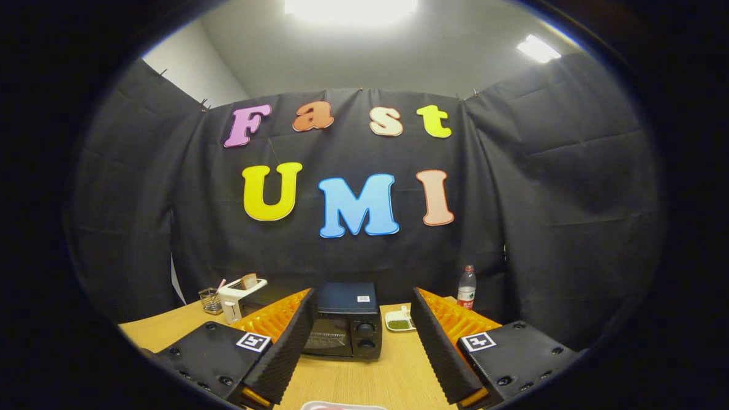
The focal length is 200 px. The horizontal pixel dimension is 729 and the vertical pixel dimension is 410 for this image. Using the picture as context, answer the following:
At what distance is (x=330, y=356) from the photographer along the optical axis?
1.055 ft

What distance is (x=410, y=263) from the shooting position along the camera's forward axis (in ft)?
2.718

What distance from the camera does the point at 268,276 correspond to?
2.504 ft

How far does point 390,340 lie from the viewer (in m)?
0.427

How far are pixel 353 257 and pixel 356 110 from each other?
897mm

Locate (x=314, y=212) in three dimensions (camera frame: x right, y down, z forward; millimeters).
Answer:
(-218, 35, 857)

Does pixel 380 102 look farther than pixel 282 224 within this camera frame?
Yes

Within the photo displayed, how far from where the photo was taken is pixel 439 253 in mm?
850

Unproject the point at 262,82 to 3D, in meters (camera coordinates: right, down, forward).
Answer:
(-1.407, -1.959, 1.989)

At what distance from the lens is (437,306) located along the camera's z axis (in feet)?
0.350

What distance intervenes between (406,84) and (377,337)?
2.616 m

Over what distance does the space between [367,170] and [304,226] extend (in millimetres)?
406

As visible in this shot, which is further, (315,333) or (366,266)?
(366,266)

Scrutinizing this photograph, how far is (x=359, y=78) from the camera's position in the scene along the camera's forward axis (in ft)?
6.497

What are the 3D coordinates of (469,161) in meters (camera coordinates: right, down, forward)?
(0.561, -0.274, 0.953)

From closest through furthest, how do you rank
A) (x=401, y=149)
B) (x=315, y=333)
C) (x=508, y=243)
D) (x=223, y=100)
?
(x=315, y=333) < (x=508, y=243) < (x=401, y=149) < (x=223, y=100)

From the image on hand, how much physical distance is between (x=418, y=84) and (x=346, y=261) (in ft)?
7.731

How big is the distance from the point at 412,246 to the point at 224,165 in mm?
1079

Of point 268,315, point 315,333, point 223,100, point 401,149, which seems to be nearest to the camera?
point 268,315

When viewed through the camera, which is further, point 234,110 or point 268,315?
point 234,110

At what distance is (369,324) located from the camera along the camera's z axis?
1.079 ft

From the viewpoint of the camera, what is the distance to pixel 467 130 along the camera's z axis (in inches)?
39.97

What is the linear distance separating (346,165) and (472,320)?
907mm
